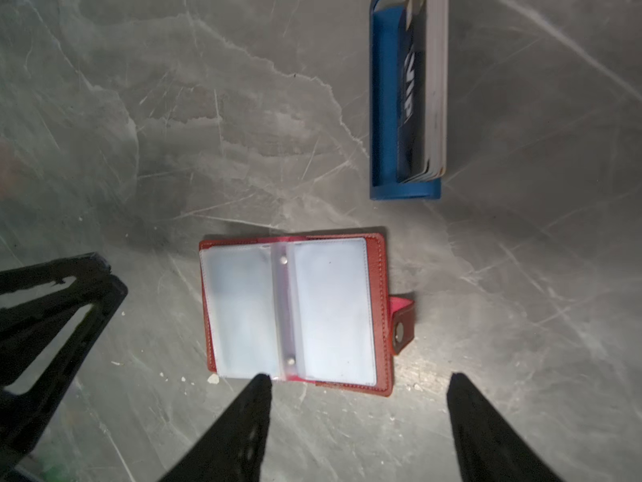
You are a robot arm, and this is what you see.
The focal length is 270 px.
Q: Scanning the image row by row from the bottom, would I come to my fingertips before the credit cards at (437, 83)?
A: yes
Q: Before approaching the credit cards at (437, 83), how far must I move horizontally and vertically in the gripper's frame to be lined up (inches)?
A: 1.4 inches to the right / 3.6 inches up
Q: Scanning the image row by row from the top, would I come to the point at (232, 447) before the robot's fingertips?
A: no
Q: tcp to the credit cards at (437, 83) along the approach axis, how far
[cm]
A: 6.2 centimetres
